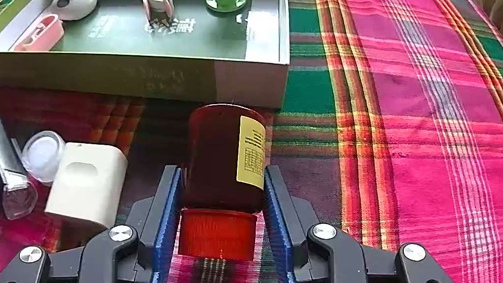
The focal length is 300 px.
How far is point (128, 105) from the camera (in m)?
0.181
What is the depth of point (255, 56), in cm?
20.0
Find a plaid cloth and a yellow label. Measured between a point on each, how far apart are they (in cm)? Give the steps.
Plaid cloth: pixel (410, 126), depth: about 15.5 cm
Yellow label: pixel (251, 131), depth: about 11.0 cm
Offset in the image plane: about 10.3 cm
Depth offset = 15.5 - 11.0 = 4.5 cm
Distance = sqrt(offset in the image plane^2 + depth offset^2) = sqrt(10.3^2 + 4.5^2) = 11.2 cm
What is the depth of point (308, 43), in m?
0.210
